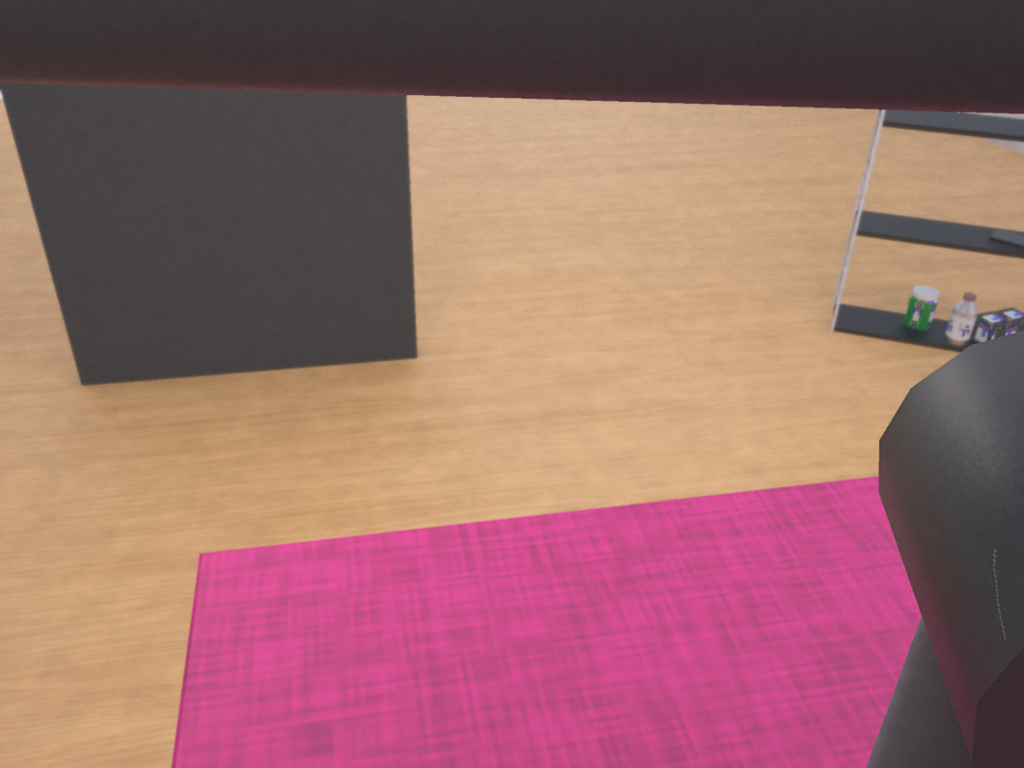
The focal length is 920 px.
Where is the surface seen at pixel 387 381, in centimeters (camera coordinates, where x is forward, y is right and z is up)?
(218.6, -29.7, 0.6)

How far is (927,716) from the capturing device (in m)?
0.15

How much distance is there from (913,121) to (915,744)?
2.27 meters

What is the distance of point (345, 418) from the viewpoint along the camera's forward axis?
6.733 feet

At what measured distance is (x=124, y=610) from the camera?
1.56 metres

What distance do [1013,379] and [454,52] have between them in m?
0.10

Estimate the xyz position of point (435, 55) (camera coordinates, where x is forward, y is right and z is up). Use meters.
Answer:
(0.149, -0.012, 0.053)

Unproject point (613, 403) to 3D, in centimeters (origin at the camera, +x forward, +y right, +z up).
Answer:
(212.5, 23.5, -4.5)

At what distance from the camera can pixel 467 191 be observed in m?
3.27

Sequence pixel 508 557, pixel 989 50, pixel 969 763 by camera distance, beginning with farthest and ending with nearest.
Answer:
pixel 508 557
pixel 969 763
pixel 989 50

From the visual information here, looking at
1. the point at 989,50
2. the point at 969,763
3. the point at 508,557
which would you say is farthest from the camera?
the point at 508,557

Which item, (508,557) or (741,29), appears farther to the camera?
(508,557)

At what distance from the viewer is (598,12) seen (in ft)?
0.43

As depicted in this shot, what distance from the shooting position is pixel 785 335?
241.6 cm

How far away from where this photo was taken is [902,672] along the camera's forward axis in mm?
168

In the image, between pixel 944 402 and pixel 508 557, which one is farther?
pixel 508 557

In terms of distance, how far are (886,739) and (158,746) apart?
1.38 metres

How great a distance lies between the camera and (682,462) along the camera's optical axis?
1.94 metres

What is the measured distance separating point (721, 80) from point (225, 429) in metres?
1.99

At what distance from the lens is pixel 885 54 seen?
122 millimetres

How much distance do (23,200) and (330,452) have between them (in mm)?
1890

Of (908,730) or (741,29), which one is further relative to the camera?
(908,730)

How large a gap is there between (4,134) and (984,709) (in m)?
4.29
